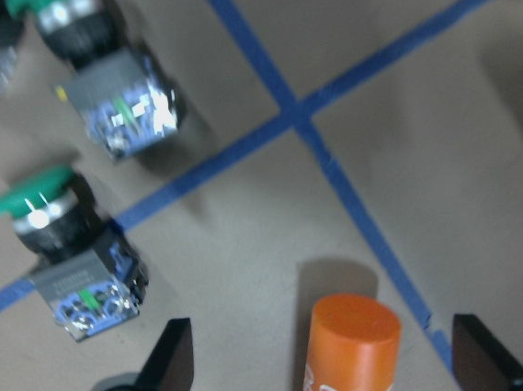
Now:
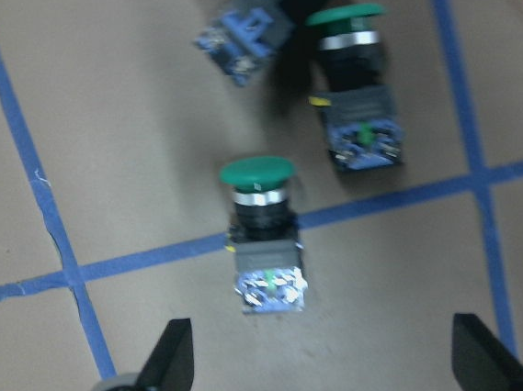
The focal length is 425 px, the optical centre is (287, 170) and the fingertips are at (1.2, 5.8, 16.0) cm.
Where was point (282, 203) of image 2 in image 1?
[70, 213]
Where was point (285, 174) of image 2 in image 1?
[56, 182]
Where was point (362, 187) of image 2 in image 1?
[172, 164]
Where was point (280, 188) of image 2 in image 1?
[60, 198]
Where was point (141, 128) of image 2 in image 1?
out of view
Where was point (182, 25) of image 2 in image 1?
out of view
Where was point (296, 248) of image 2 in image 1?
[106, 255]
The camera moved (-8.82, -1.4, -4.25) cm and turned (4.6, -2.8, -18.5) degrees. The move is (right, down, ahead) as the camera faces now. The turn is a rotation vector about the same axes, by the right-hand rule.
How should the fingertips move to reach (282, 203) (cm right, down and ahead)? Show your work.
Same point in image 1: (70, 213)
Lens distortion: small
Without the rotation = (70, 213) rotated by (-4.6, 2.8, 18.5) degrees = (87, 179)
Parallax in x = 87 − 282 = -195 px
Pixels from centre = 87 − 287 = -200 px
Depth = (focal length × move right − pixels from centre × move ahead) ÷ parallax = (425 × (-8.82) − (-200) × (-4.25)) ÷ (-195) = (-3748.5 − 850) ÷ (-195) = -4598.5 ÷ (-195) = 23.6 cm
Right of the camera = (x − centre x) × depth ÷ focal length = (282 − 287) × 23.6 ÷ 425 = -0.3 cm
Down from the camera = (y − centre y) × depth ÷ focal length = (203 − 170) × 23.6 ÷ 425 = 1.8 cm
Offset = (right, down, depth) − fingertips = (-0.3, 1.8, 23.6) − (1.2, 5.8, 16.0) = (-1.5, -4.0, 7.6) cm
Is that point where the fingertips would close? no
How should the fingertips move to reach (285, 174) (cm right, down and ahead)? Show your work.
Same point in image 1: (56, 182)
Lens distortion: small
Without the rotation = (56, 182) rotated by (-4.6, 2.8, 18.5) degrees = (85, 146)
Parallax in x = 85 − 285 = -200 px
Pixels from centre = 85 − 287 = -202 px
Depth = (focal length × move right − pixels from centre × move ahead) ÷ parallax = (425 × (-8.82) − (-202) × (-4.25)) ÷ (-200) = (-3748.5 − 858.5) ÷ (-200) = -4607 ÷ (-200) = 23.0 cm
Right of the camera = (x − centre x) × depth ÷ focal length = (285 − 287) × 23.0 ÷ 425 = -0.1 cm
Down from the camera = (y − centre y) × depth ÷ focal length = (174 − 170) × 23.0 ÷ 425 = 0.2 cm
Offset = (right, down, depth) − fingertips = (-0.1, 0.2, 23.0) − (1.2, 5.8, 16.0) = (-1.3, -5.6, 7.0) cm
Is that point where the fingertips would close? no
